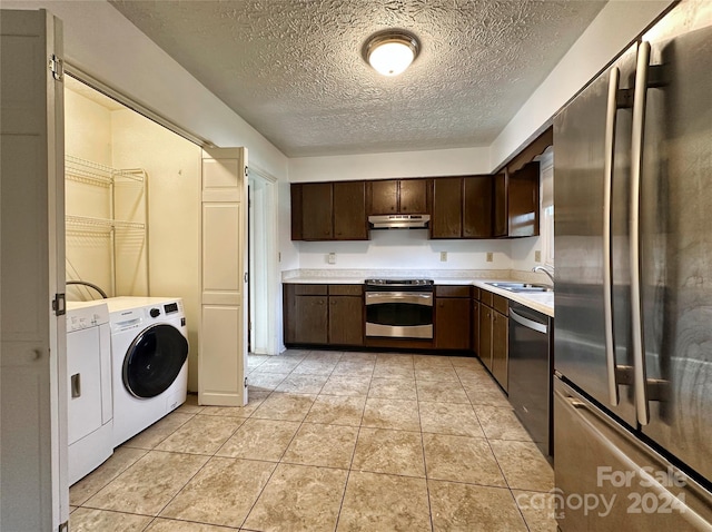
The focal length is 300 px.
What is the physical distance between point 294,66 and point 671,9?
74.1 inches

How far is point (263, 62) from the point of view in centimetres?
197

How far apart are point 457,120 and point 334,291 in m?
2.30

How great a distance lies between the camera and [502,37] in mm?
1741

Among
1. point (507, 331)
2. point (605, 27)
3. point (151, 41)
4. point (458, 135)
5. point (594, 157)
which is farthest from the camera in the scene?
point (458, 135)

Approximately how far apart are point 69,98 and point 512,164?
12.7 ft

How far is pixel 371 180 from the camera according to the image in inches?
153

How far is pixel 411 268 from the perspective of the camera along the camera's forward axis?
409 centimetres

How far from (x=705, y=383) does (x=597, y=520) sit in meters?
0.65

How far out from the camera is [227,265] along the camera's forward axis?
2361mm

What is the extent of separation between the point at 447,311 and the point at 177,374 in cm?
276

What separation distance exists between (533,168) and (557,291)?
235 cm

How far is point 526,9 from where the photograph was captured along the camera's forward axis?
1546 mm

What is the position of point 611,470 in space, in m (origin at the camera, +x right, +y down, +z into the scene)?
(0.76, 0.61, 0.88)

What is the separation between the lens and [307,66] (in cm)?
200

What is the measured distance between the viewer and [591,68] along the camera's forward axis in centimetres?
161

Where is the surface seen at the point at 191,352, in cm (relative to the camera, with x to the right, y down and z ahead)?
(-142, 74, 257)

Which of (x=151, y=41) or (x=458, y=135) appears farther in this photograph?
(x=458, y=135)

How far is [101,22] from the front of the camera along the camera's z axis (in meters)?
1.47

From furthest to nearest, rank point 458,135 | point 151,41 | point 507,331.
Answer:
point 458,135 > point 507,331 > point 151,41

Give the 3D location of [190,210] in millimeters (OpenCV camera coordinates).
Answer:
(-1394, -465, 2510)

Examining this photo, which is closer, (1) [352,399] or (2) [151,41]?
(2) [151,41]

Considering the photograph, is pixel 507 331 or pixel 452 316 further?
pixel 452 316
